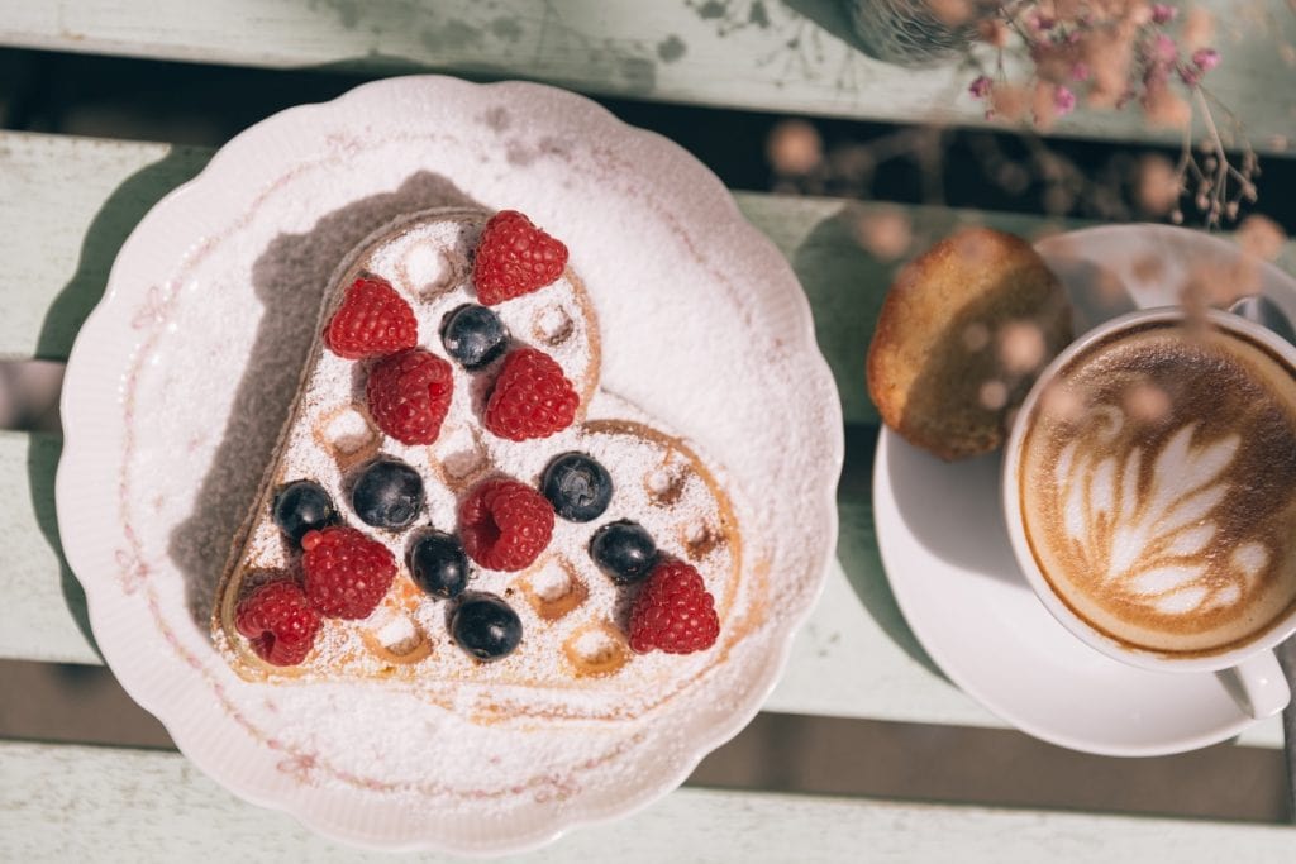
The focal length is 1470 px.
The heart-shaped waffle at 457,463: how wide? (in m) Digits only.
0.136
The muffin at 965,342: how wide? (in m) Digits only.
0.059
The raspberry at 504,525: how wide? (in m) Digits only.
0.022
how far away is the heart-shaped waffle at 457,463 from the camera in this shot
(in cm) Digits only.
37.8
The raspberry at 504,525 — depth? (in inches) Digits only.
14.2
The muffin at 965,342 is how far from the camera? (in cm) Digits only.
37.5
